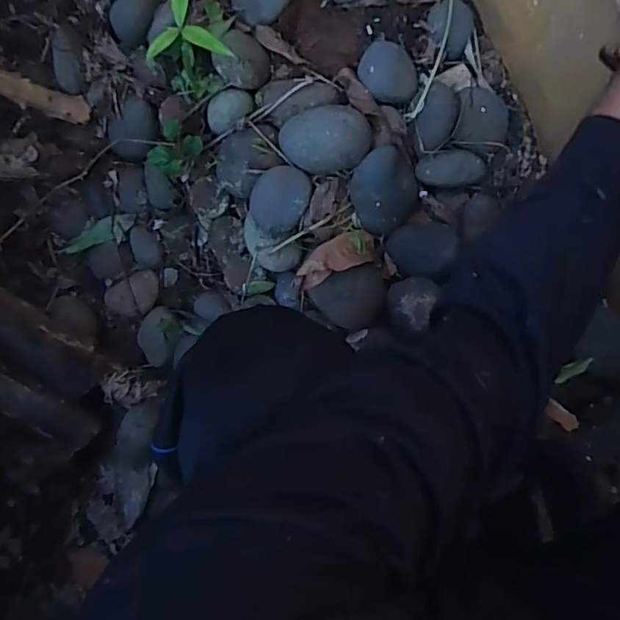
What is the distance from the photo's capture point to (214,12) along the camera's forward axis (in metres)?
0.69

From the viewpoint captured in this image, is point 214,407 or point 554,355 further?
point 554,355

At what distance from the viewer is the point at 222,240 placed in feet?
2.40

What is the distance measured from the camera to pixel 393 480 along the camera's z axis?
25.0 centimetres

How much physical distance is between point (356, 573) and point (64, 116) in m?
0.79

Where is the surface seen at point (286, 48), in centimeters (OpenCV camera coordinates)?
(-3.2, -35.2, 70.6)

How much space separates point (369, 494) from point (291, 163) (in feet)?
1.71

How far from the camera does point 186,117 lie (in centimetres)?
71.3

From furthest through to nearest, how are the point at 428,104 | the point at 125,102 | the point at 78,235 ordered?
the point at 78,235 → the point at 125,102 → the point at 428,104

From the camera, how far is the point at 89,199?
870 mm

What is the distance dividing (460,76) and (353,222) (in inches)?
9.18

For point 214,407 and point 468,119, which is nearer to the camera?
point 214,407

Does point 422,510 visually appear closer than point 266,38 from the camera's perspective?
Yes

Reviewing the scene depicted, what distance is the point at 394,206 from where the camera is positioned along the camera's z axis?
681mm

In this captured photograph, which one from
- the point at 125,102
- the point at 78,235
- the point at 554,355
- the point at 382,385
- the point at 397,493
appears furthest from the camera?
the point at 78,235

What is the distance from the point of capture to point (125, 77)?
783 mm

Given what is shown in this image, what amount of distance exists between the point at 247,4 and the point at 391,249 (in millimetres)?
380

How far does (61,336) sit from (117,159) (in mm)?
297

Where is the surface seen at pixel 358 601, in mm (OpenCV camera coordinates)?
(19, 116, 209)

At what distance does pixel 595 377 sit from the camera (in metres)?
0.69

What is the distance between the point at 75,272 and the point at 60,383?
0.644ft

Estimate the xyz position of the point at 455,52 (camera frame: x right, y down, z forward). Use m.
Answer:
(0.188, -0.332, 0.677)

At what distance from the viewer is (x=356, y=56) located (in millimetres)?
698
